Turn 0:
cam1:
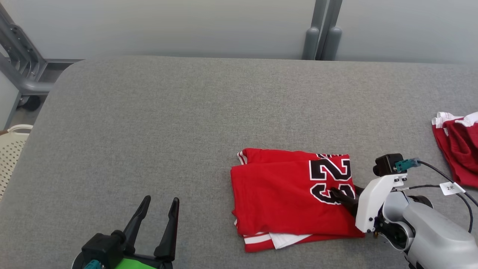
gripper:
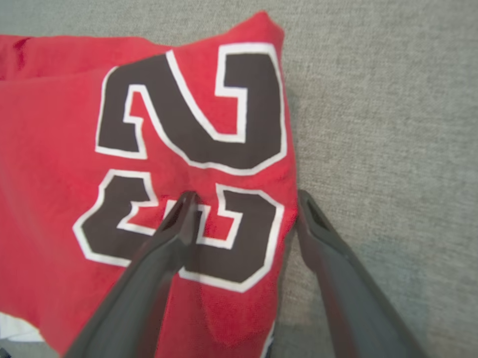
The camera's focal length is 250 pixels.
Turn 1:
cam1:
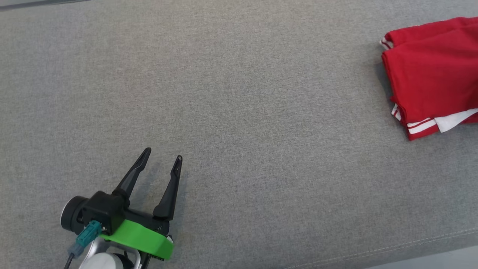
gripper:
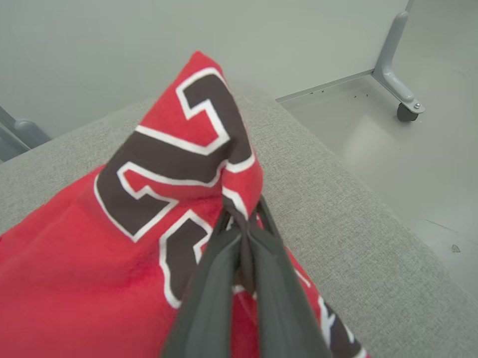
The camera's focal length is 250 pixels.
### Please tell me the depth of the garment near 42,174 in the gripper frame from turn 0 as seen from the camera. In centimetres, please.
~12 centimetres.

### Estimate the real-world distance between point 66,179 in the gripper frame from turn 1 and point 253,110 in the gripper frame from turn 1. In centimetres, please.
~22 centimetres.

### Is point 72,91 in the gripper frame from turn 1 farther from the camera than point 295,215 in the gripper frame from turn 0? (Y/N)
Y.

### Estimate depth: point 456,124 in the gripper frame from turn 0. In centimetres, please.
~9 centimetres.

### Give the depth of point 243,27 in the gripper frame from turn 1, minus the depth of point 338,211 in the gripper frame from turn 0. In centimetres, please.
47 centimetres.

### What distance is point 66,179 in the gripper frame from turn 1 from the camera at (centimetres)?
~25 centimetres.

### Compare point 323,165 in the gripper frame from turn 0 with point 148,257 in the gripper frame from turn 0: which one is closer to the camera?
Point 148,257 in the gripper frame from turn 0.

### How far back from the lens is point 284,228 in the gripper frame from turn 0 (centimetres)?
~9 centimetres.

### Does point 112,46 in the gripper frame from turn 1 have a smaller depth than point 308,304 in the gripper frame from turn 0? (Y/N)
N.

